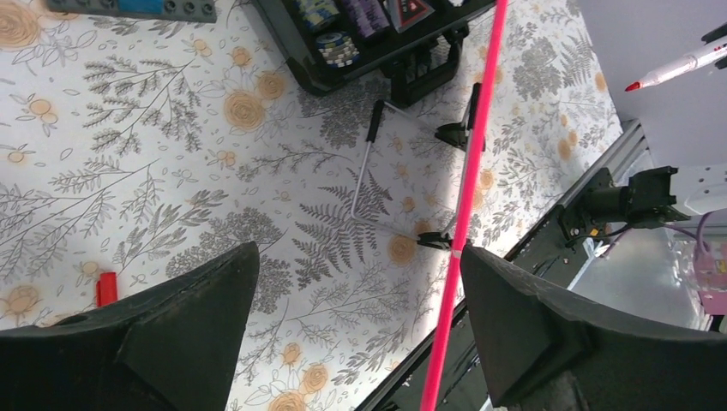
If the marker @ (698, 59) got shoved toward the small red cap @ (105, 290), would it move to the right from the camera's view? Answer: no
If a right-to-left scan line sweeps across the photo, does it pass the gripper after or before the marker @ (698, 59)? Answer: after
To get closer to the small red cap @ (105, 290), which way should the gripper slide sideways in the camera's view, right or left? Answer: left
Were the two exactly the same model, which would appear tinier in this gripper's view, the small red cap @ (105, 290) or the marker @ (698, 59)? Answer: the small red cap
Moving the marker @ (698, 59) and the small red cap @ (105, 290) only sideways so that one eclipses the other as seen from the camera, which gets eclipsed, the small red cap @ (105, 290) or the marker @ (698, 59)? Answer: the small red cap
